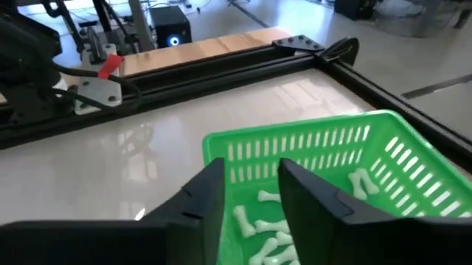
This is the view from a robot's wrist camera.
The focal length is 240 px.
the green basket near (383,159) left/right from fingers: 10.9 centimetres to the right
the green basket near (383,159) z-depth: 19.0 centimetres
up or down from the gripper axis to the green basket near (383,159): down
